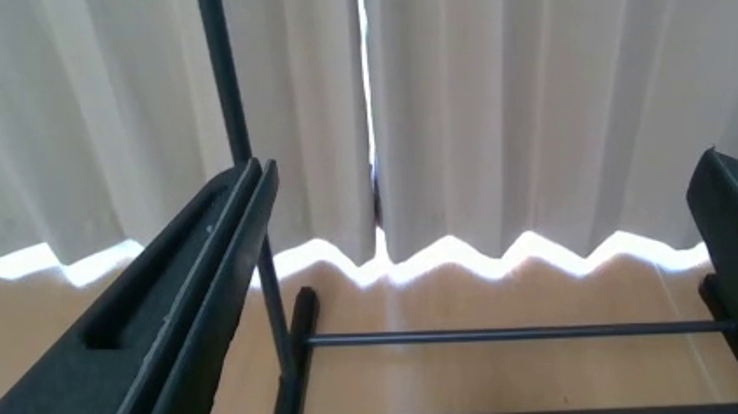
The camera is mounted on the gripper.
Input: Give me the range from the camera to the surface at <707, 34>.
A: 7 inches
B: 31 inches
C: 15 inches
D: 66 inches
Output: B
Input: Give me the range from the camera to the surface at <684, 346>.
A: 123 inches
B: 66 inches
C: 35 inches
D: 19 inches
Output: C
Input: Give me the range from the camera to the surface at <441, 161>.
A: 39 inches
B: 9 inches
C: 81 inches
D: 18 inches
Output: A
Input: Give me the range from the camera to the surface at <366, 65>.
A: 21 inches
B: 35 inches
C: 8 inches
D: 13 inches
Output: B
